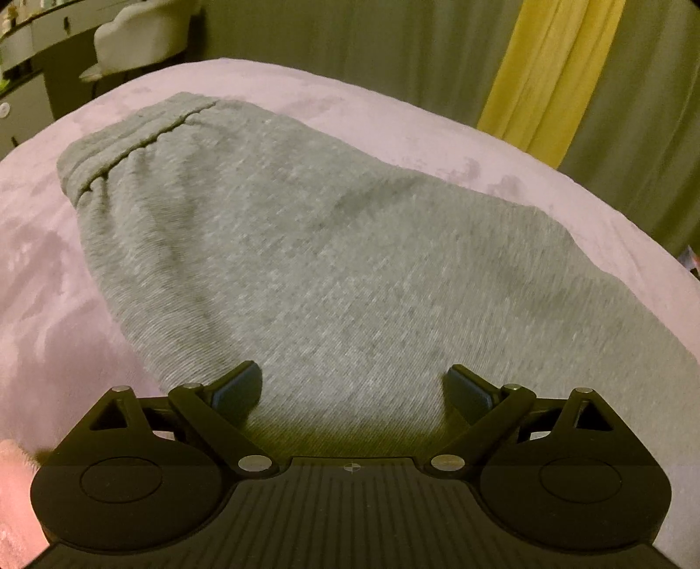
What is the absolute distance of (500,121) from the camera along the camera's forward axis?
2.956 feet

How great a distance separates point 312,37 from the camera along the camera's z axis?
910 millimetres

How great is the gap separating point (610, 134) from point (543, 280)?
1.041 m

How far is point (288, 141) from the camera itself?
0.205 meters

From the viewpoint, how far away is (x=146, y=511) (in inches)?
1.59

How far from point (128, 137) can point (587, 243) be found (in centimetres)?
43.1

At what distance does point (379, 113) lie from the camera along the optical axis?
367mm

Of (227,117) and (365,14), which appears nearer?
(227,117)

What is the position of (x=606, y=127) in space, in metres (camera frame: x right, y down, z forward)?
(0.834, -0.550, 0.720)

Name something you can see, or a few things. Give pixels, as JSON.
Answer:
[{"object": "pink blanket", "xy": [53, 272]}]

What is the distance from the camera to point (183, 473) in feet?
0.173

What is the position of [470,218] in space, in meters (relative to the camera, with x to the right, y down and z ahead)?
(0.082, -0.054, 0.214)

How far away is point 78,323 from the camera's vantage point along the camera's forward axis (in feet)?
0.501

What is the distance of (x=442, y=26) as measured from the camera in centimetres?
73.9

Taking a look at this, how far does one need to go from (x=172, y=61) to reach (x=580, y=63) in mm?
1628

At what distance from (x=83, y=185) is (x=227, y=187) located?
0.097 m

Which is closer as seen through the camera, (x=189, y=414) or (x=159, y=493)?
(x=159, y=493)

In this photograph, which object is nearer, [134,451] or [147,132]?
[134,451]
